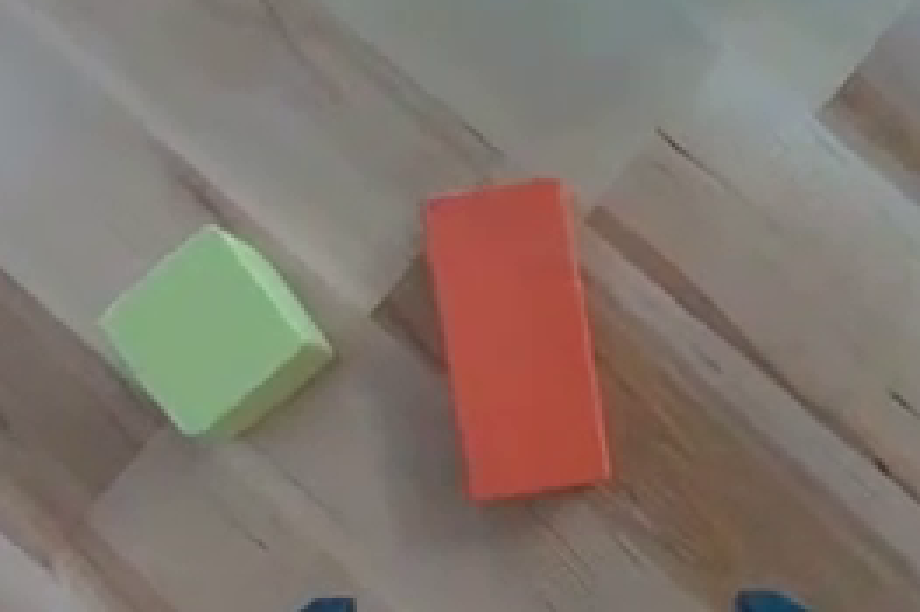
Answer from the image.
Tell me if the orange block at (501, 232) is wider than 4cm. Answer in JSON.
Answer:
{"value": false}
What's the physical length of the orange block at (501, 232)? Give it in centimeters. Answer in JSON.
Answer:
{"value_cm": 6.0}
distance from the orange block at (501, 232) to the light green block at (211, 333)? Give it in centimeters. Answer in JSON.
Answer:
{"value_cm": 6.0}
